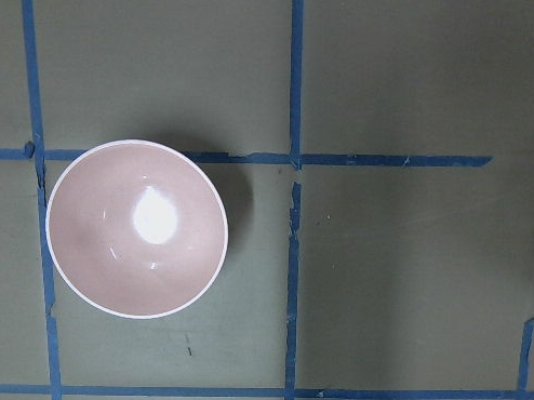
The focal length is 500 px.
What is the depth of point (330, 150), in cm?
46.9
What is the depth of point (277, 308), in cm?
49.9
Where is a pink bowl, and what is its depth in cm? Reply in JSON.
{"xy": [136, 220], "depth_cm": 47.5}
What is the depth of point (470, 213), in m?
0.481
